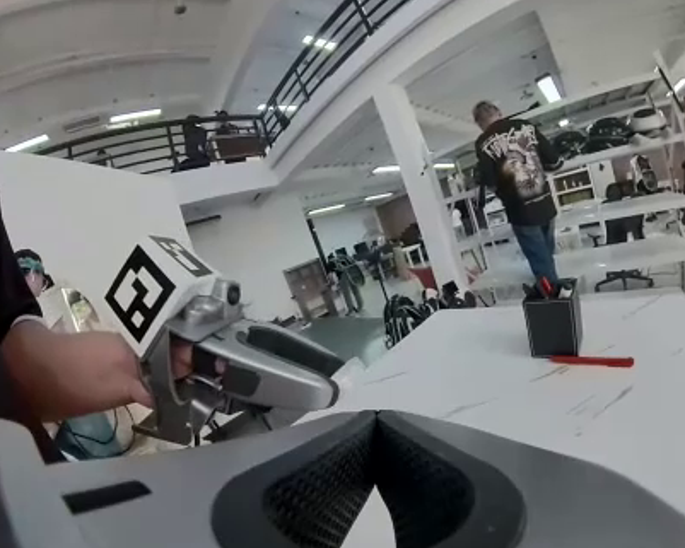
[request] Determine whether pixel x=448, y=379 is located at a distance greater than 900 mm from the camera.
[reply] no
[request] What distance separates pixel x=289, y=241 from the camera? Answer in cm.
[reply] The camera is 518.3 cm from pixel x=289, y=241.
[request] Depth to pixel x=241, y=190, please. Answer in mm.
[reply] Looks like 3909 mm.
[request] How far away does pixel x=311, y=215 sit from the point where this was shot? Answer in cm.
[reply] 507.5 cm, roughly.
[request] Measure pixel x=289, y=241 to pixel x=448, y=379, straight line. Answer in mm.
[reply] They're about 4973 mm apart.
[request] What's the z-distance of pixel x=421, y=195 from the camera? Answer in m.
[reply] Somewhere near 2.237 m.
